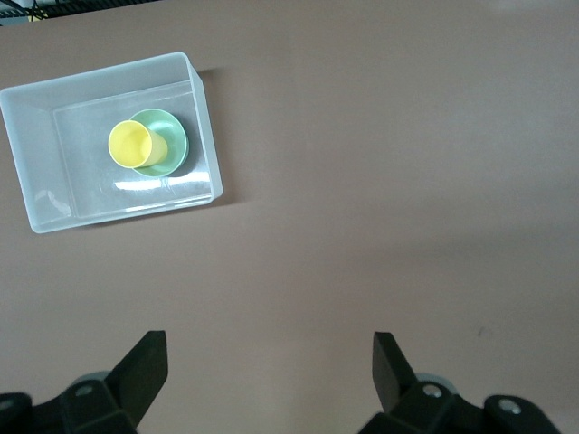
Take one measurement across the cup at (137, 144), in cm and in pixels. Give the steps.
Real span ≈ 7.5 cm
Opposite edges: (137, 122), (137, 166)
Span in the image = 166 − 122 = 44 px
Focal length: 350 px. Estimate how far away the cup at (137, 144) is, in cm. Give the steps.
Depth = focal length × real span / span in the image = 350 × 7.5 / 44 = 59.7 cm
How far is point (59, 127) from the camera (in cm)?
66.9
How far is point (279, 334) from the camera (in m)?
0.681
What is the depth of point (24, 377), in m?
0.719
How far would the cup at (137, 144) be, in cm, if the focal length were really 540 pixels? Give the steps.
Depth = focal length × real span / span in the image = 540 × 7.5 / 44 = 92.0 cm
